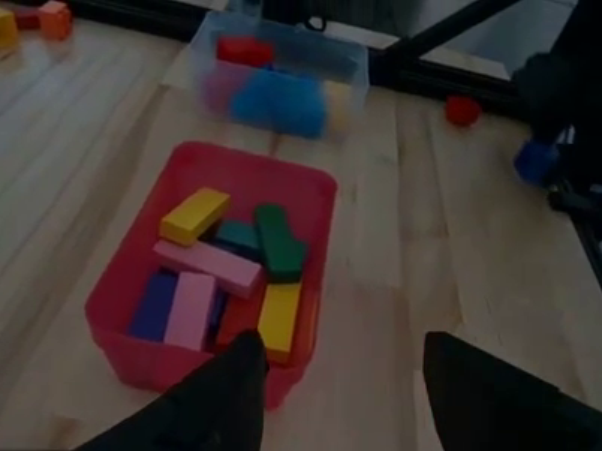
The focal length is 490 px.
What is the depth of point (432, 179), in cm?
52.4
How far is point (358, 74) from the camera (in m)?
0.539
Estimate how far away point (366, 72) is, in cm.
51.8
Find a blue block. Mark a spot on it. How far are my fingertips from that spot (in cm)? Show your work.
Where the fingertips would meet: at (350, 357), depth ≈ 11.0 cm
Blue block: at (536, 158), depth ≈ 54.7 cm
Ahead = object depth - fingertip depth = 54.7 - 11.0 = 43.7 cm
Right of the fingertips ≈ 25.2 cm
Down from the fingertips ≈ -14.9 cm
Straight-line distance = √(ahead² + right² + down²) = √(43.7² + 25.2² + (-14.9)²) = 52.6 cm
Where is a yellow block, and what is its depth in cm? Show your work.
Position in the image: (184, 224)
Edge pixels: (181, 202), (207, 229)
Size in the image = √((207 - 181)² + (229 - 202)²) = 37 px
True size ≈ 2.8 cm
Distance from the camera = focal length · true size / size in the image = 490 · 2.8 / 37 = 37.1 cm
